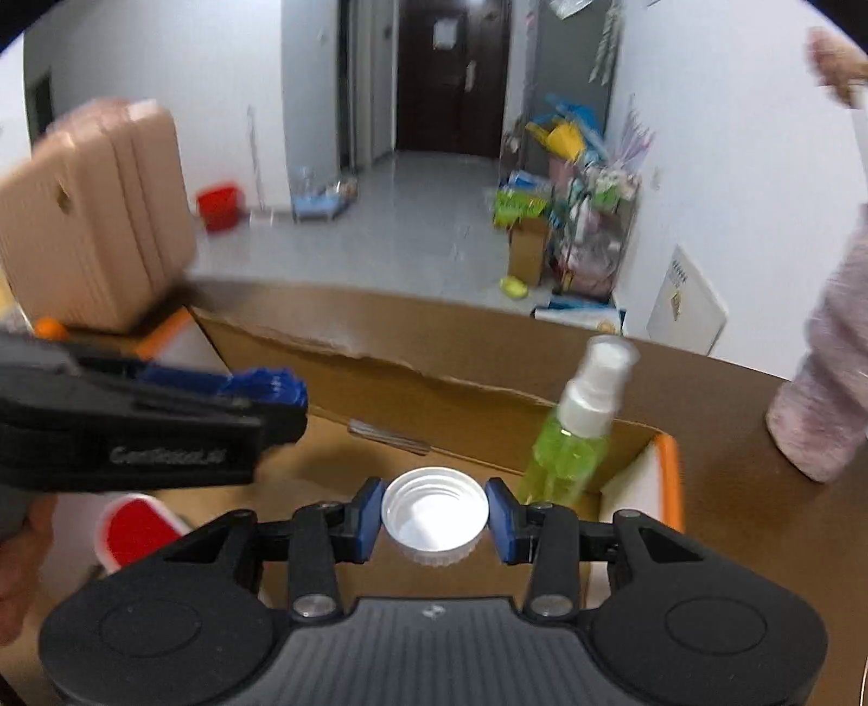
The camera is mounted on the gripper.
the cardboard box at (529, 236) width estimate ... 16.9 centimetres
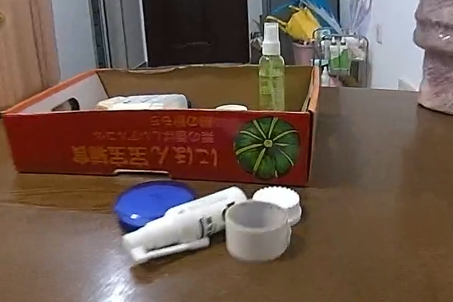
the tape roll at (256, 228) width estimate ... 4.5 centimetres
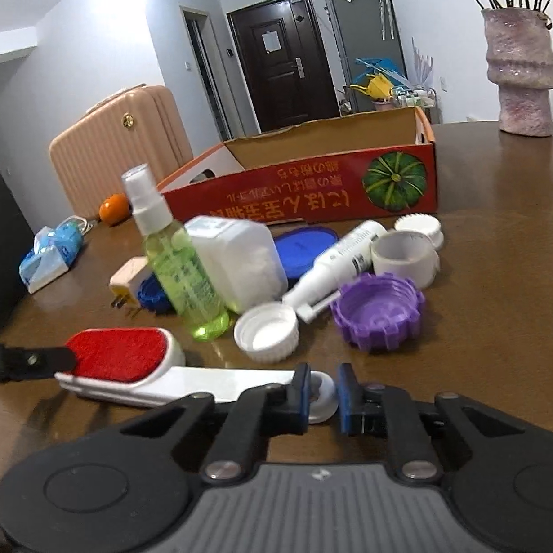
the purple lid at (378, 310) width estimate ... 5.2 centimetres
